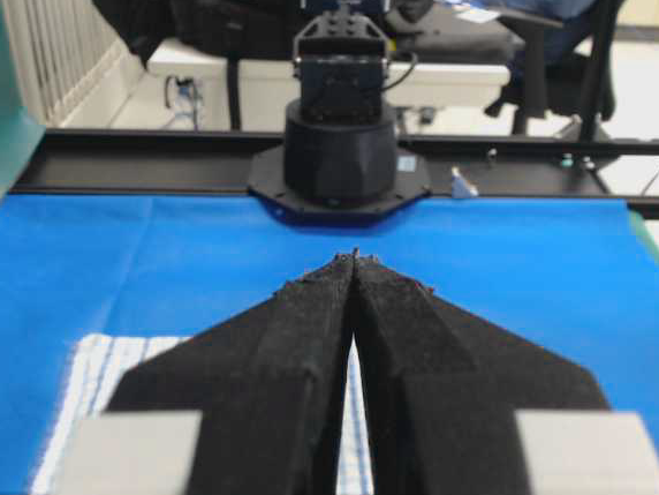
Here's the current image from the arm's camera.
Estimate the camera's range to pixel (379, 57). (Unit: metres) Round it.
0.73

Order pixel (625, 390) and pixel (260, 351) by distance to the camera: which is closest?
pixel (260, 351)

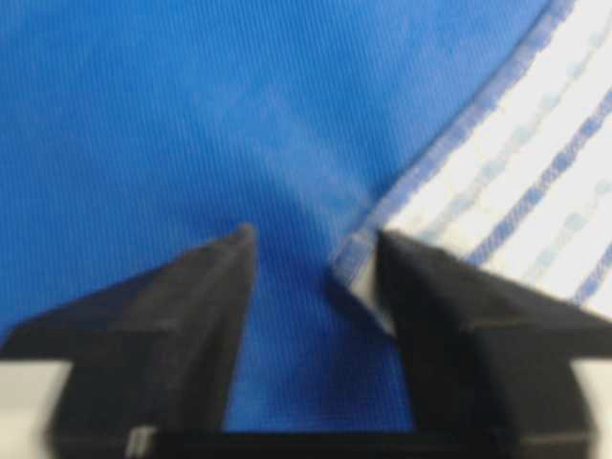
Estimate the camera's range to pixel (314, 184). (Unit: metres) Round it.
0.16

